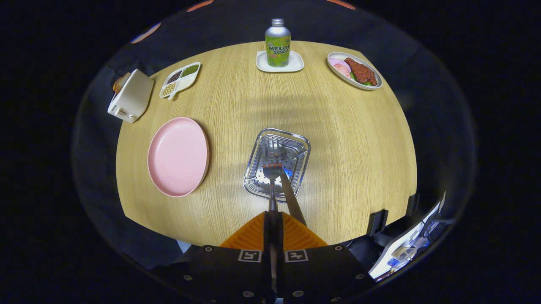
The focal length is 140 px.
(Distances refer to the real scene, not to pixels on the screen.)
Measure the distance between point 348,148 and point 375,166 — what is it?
0.304ft

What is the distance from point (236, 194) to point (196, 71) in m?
0.459

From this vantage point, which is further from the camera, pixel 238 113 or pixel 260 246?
pixel 238 113

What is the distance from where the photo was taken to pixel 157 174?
269 millimetres

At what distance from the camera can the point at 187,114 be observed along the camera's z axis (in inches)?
12.19

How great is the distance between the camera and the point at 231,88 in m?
0.318

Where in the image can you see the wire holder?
(277, 162)

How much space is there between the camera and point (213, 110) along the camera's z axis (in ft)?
1.011

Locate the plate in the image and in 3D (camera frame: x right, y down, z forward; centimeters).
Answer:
(178, 156), at (-23.5, -0.2, 28.3)

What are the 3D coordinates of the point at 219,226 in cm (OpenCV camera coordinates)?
(-12.6, 18.1, 26.6)

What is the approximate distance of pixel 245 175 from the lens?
280mm

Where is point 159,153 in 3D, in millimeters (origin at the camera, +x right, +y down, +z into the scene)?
(-313, -14, 281)

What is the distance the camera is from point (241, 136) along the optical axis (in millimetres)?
294

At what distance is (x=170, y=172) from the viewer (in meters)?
0.277

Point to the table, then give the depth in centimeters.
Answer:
(346, 139), 28.1 centimeters

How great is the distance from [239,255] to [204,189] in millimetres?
259

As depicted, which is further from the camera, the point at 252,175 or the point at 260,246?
the point at 252,175

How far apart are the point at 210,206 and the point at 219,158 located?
0.129 metres

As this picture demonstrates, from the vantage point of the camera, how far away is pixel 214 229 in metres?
0.265

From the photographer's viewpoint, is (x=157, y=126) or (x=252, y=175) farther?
(x=157, y=126)
